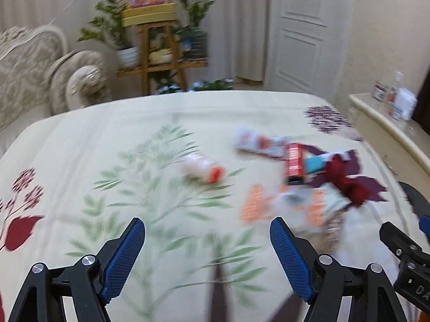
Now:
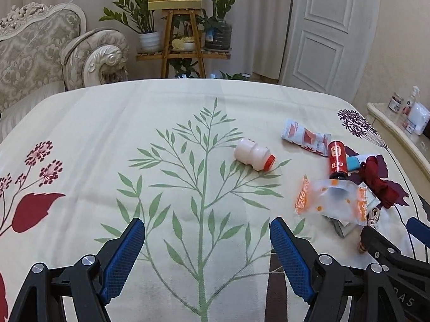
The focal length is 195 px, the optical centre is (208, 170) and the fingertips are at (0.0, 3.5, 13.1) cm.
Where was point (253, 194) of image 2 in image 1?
[200, 206]
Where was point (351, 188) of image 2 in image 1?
[304, 193]
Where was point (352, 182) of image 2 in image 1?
[306, 186]
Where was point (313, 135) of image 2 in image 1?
[268, 140]
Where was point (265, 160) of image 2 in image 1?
[210, 172]
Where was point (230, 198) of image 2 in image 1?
[178, 212]
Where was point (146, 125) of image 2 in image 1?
[110, 148]
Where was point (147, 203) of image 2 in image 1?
[107, 221]
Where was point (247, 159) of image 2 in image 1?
[194, 173]
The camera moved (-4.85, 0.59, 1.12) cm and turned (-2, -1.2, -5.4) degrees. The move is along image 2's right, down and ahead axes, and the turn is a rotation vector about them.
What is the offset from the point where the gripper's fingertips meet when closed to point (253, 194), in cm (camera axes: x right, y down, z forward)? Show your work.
Match in image 1: (200, 206)
Lens distortion: small
With the camera's turn undone = (200, 206) rotated by (2, 1.2, 5.4) degrees = (201, 198)
Shift in x = 201 - 253 = -52 px
Pixels from centre = 201 - 208 = -7 px
Depth = (focal length × move right - pixels from centre × move ahead) / shift = (195 × (-4.85) - (-7) × 1.12) / (-52) = (-945.75 - (-7.84)) / (-52) = -937.91 / (-52) = 18.0 cm
Right of the camera ≈ 4.3 cm
Down from the camera ≈ 2.3 cm
Offset = (right, down, depth) - fingertips = (4.3, 2.3, 18.0) - (0.0, 3.5, 13.1) = (4.3, -1.2, 4.9) cm
Between the fingers? no
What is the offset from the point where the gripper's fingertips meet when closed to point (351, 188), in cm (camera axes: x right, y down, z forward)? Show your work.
Match in image 1: (304, 193)
Lens distortion: too large to triangulate
Estimated depth ≈ 14.8 cm
Right of the camera ≈ 13.5 cm
Down from the camera ≈ 1.7 cm
Offset = (right, down, depth) - fingertips = (13.5, 1.7, 14.8) - (0.0, 3.5, 13.1) = (13.5, -1.8, 1.7) cm
Between the fingers? no
